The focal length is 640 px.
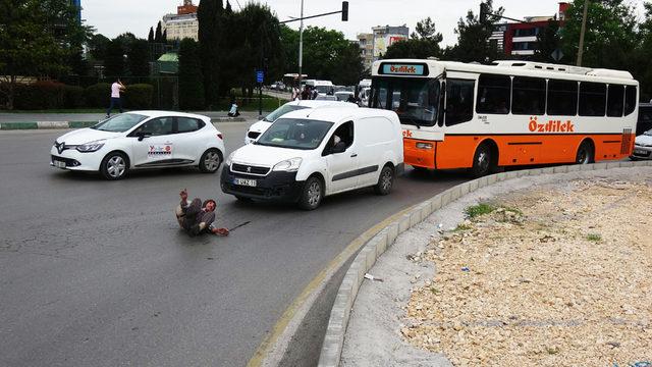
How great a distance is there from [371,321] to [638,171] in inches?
612

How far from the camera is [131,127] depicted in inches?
558

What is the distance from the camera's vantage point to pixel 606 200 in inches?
556

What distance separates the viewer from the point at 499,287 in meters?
7.15

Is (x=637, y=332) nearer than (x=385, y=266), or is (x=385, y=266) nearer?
(x=637, y=332)

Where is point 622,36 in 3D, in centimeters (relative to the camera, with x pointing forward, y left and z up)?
(7300, -3378, 1675)

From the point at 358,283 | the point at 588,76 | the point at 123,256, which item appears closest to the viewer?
the point at 358,283

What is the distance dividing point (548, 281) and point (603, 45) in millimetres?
55445

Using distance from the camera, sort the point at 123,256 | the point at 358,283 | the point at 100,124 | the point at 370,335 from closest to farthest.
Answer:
the point at 370,335 → the point at 358,283 → the point at 123,256 → the point at 100,124

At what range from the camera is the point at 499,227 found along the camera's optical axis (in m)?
10.5

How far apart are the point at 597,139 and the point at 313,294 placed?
15.9m

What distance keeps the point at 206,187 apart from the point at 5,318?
8.13m

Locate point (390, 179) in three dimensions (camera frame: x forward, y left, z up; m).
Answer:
(13.84, -1.40, 0.08)

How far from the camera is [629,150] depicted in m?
21.6

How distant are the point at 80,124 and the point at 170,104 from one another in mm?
14078

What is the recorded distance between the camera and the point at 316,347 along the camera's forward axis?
215 inches

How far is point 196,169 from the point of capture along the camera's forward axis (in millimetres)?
16469

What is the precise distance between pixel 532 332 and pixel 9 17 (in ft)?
105

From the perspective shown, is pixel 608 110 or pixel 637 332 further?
pixel 608 110

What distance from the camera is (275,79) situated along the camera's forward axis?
189 feet

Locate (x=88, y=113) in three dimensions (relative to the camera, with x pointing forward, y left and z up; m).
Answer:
(32.59, 12.08, 3.54)

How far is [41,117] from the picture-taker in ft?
92.9

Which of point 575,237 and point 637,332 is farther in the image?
point 575,237
